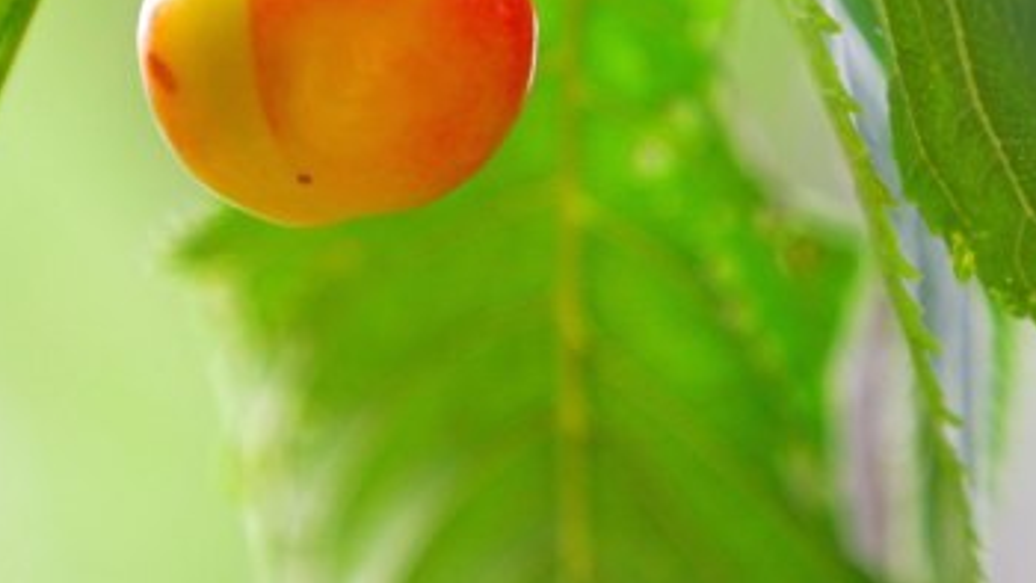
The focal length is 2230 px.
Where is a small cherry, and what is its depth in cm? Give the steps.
Pixel: (338, 51)
Edges: (146, 87), (528, 10)
Apparent size = sqrt((528 - 146)^2 + (87 - 10)^2) = 390 px
Actual size: about 2.0 cm
Distance from the camera = focal length * actual size / apparent size = 2230 * 2.0 / 390 = 11.4 cm
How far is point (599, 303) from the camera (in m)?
0.15
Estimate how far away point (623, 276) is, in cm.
15.1
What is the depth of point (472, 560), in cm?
15.8
